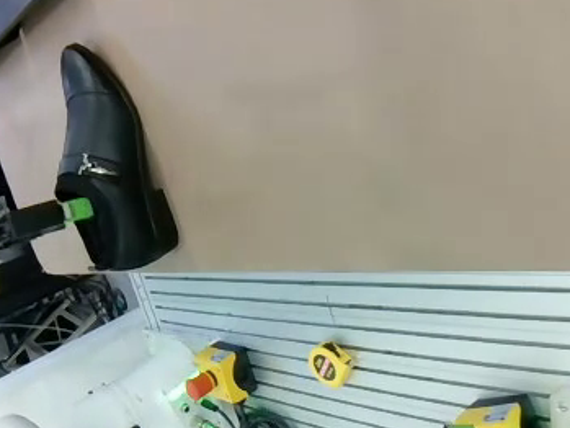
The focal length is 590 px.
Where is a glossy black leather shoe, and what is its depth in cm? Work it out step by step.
Pixel: (103, 169)
Edge pixels: (58, 171), (144, 143)
Span in the image = sqrt((144 - 58)^2 + (171 - 143)^2) = 90 px
Real span ≈ 10.3 cm
Distance from the camera = focal length * real span / span in the image = 590 * 10.3 / 90 = 67.5 cm
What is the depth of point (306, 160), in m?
0.49
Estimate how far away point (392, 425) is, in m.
0.76
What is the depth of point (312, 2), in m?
0.41
